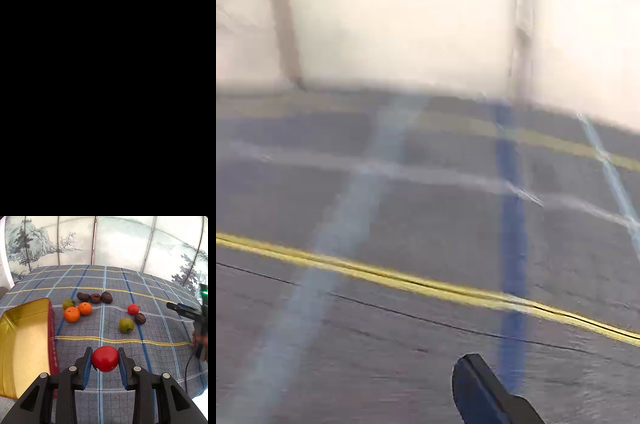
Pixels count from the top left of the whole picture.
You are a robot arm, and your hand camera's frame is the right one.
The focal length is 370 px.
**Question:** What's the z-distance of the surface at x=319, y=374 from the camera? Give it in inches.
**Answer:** Maybe 5.8 inches.

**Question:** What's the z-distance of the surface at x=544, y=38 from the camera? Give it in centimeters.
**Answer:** Its depth is about 65.0 centimeters.

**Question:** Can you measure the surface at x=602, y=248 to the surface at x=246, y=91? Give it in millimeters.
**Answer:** 462 millimeters or so.

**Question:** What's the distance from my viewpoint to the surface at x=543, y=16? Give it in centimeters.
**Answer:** Approximately 62.6 centimeters.

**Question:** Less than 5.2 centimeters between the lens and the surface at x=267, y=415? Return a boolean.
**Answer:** False

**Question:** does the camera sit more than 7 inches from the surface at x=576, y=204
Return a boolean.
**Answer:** True

